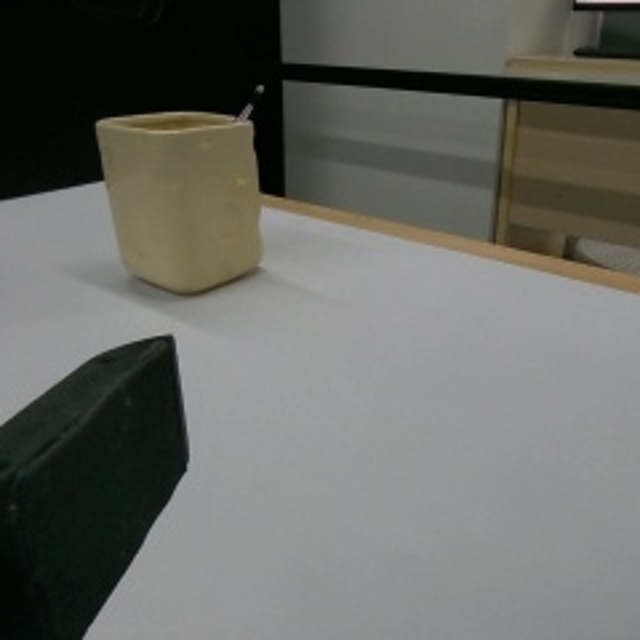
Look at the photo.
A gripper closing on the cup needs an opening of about 9.8 cm.
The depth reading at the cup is 36.3 cm.
